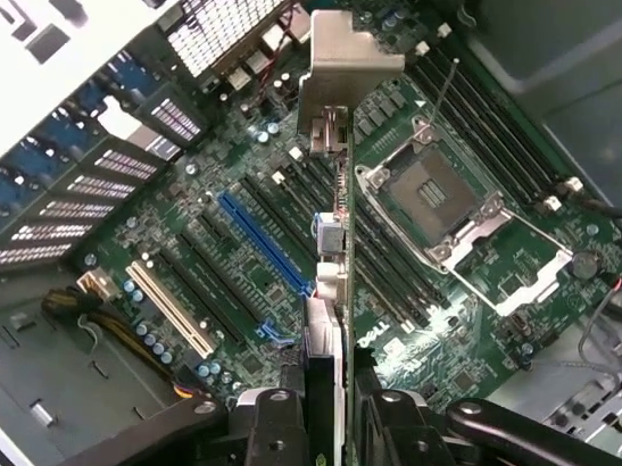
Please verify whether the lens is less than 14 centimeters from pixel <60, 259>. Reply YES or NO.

NO.

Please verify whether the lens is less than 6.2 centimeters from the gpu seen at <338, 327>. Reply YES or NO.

NO.

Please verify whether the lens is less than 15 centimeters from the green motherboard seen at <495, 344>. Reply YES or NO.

NO.

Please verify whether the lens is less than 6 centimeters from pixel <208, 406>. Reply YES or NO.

NO.

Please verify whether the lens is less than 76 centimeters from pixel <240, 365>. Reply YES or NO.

YES.

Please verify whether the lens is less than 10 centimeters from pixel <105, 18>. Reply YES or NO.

NO.

